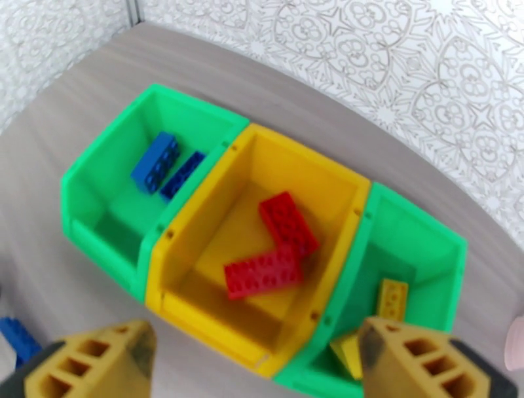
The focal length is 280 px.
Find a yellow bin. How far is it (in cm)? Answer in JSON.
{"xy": [261, 330], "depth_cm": 22.8}
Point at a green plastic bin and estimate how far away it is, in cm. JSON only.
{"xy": [115, 222], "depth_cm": 26.5}
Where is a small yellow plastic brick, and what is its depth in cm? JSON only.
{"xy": [393, 290], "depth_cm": 24.2}
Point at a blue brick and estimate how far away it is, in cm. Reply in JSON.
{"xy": [162, 152], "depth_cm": 27.2}
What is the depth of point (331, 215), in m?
0.273
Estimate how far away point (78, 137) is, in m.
0.315
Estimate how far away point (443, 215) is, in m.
0.309
